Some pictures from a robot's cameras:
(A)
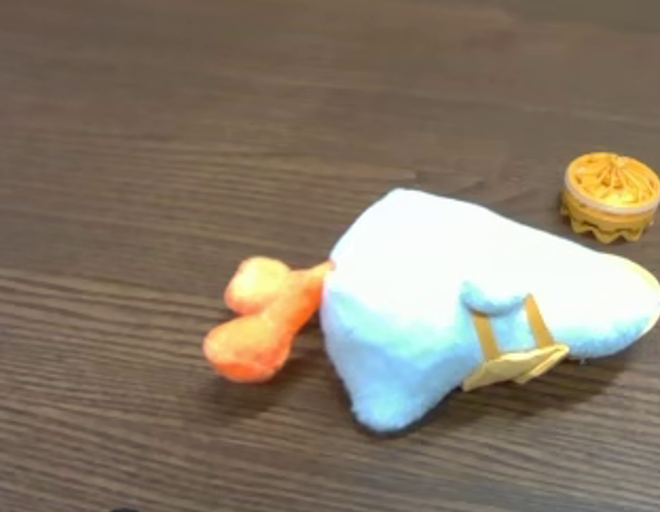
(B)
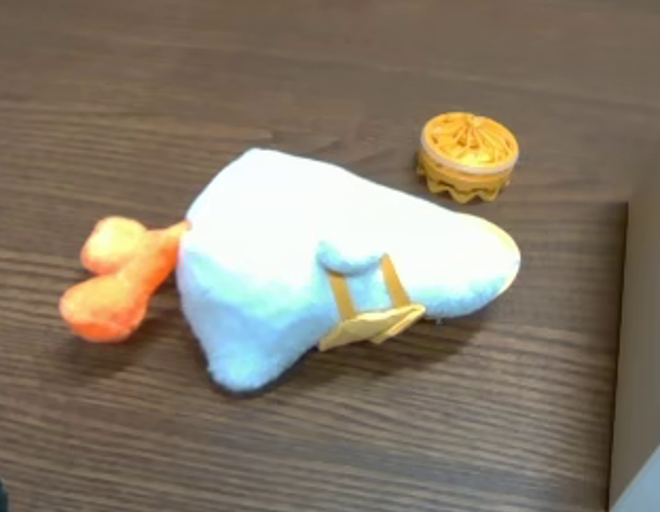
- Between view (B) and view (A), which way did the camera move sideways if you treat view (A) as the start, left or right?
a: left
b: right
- b
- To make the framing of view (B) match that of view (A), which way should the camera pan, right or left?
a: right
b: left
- b
